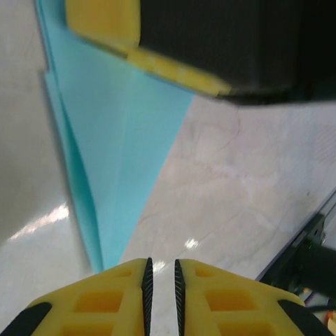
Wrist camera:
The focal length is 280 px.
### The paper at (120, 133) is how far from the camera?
Looks like 132 millimetres.

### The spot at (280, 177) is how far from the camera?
Looks like 296 millimetres.

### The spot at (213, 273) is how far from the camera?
Looks like 77 millimetres.

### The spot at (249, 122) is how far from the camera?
Looks like 224 millimetres.

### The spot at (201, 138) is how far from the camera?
Looks like 181 millimetres.

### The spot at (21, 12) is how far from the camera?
Looks like 92 millimetres.

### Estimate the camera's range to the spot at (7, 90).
The camera is 93 millimetres from the spot at (7, 90).

